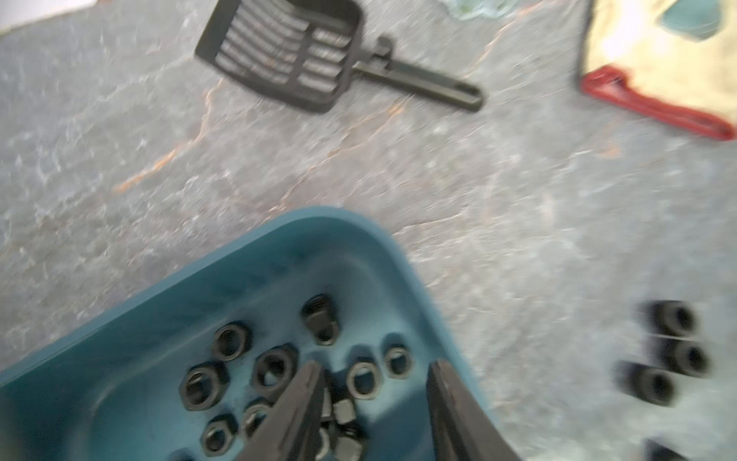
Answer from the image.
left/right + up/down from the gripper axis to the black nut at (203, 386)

4.3 in to the left / 2.9 in down

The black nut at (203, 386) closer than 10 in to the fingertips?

yes

